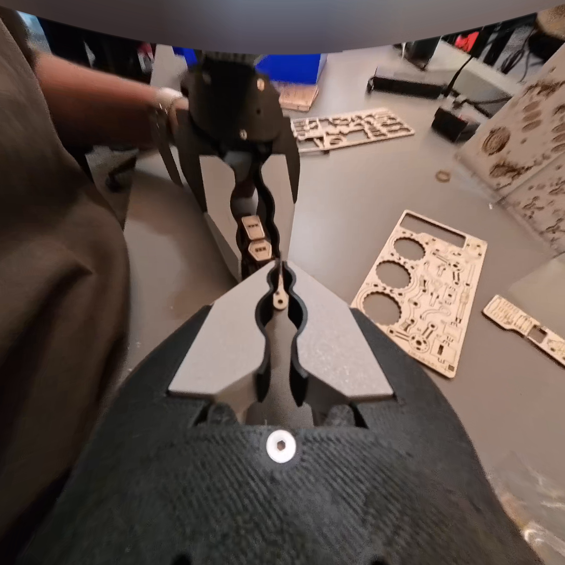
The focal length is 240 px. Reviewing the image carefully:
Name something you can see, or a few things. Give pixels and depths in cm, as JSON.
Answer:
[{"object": "loose strip", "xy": [526, 328], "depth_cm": 20.1}]

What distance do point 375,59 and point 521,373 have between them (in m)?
0.720

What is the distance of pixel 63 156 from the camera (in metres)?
0.219

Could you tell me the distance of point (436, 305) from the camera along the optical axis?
0.696 ft

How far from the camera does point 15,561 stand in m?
0.115

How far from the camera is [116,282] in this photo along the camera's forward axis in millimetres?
201

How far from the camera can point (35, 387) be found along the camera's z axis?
132 millimetres

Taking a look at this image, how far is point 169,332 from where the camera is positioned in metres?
0.196

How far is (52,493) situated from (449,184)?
1.493ft

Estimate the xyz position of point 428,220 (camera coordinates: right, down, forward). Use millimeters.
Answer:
(166, -70, 269)

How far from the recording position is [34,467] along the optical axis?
12.0 cm

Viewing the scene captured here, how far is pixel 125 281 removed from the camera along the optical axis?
0.209 m

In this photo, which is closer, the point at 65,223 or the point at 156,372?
the point at 156,372

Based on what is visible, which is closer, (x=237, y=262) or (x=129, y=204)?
(x=237, y=262)

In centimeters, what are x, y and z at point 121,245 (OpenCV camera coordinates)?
(-15.7, -3.6, 23.1)

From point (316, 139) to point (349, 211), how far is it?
0.158 meters

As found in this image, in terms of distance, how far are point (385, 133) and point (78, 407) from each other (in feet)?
1.571

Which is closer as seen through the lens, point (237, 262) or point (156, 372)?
point (156, 372)
